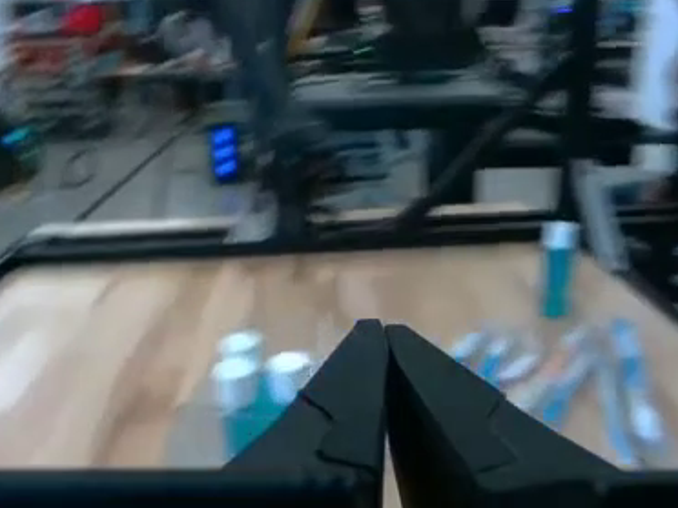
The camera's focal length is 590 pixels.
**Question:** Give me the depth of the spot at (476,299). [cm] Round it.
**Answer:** 57 cm

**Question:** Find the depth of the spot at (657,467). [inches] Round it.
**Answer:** 14 in

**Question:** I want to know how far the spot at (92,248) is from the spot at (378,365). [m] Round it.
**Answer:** 0.68 m

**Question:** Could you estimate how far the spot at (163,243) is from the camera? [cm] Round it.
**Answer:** 71 cm

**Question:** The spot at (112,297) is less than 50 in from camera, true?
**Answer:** yep

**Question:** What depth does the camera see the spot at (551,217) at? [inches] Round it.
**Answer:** 29 in

